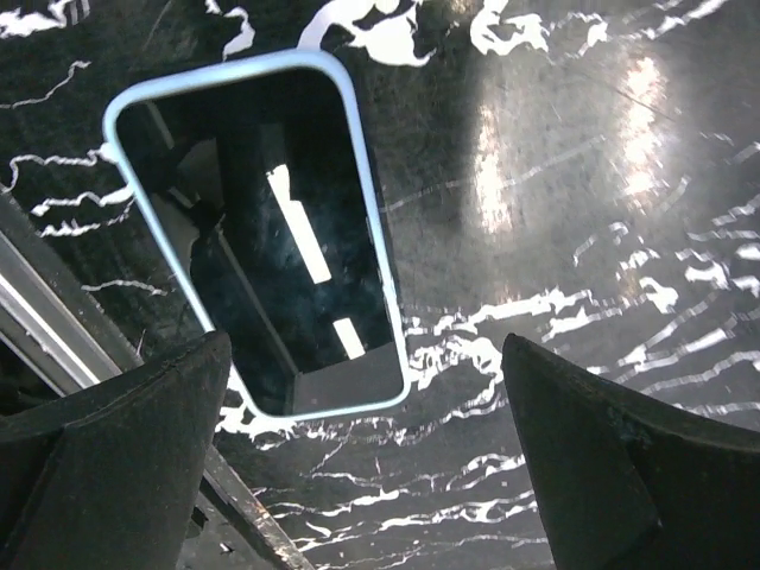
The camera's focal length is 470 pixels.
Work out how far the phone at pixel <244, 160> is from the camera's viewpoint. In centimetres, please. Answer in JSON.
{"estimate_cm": 15.5}
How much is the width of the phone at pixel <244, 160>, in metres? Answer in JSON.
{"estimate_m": 0.083}
